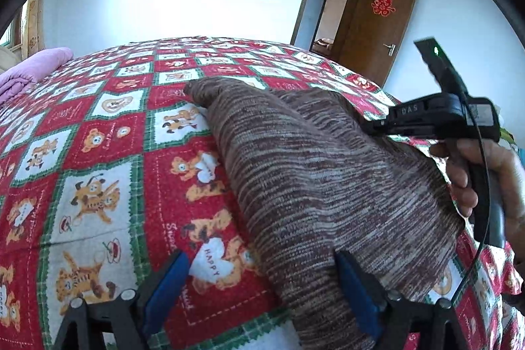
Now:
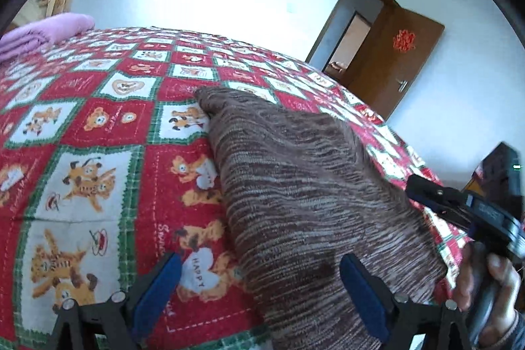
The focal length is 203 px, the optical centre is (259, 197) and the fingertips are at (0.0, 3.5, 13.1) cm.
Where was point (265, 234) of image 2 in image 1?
[279, 212]
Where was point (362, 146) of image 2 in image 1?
[359, 114]
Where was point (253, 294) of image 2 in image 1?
[267, 275]
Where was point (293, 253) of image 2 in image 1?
[308, 230]
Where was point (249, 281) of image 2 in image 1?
[264, 261]
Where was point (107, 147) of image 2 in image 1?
[107, 163]
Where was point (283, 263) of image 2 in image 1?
[299, 240]
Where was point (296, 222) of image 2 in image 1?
[309, 197]
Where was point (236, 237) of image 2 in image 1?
[250, 218]
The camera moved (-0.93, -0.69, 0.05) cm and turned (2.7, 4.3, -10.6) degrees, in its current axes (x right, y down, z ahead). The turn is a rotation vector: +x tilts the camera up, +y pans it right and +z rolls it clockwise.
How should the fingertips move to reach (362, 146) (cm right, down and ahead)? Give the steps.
In image 1: (359, 114)
Lens distortion: too large to triangulate
Estimated depth ≈ 24.5 cm
Right of the camera ≈ 14.0 cm
Down from the camera ≈ -6.9 cm
From the fingertips = (right, down, depth) - fingertips = (14.0, -6.9, 24.5) - (0.0, 3.5, 13.1) = (14.0, -10.4, 11.4) cm
Would the fingertips close on that exact spot? no
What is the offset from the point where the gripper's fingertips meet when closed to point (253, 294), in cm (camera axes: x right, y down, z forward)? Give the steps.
In image 1: (267, 275)
Lens distortion: small
With the camera's turn undone = (267, 275) rotated by (-2.7, -4.3, 10.6) degrees = (236, 285)
Shift in x = 236 - 253 = -17 px
Pixels from centre = 236 - 259 = -23 px
Depth = (focal length * move right - pixels from centre * move ahead) / shift = (203 * (-0.93) - (-23) * 0.05) / (-17) = (-188.79 - (-1.15)) / (-17) = -187.64 / (-17) = 11.0 cm
Right of the camera ≈ -0.4 cm
Down from the camera ≈ 5.7 cm
From the fingertips = (right, down, depth) - fingertips = (-0.4, 5.7, 11.0) - (0.0, 3.5, 13.1) = (-0.4, 2.2, -2.1) cm
Would the fingertips close on that exact spot? maybe
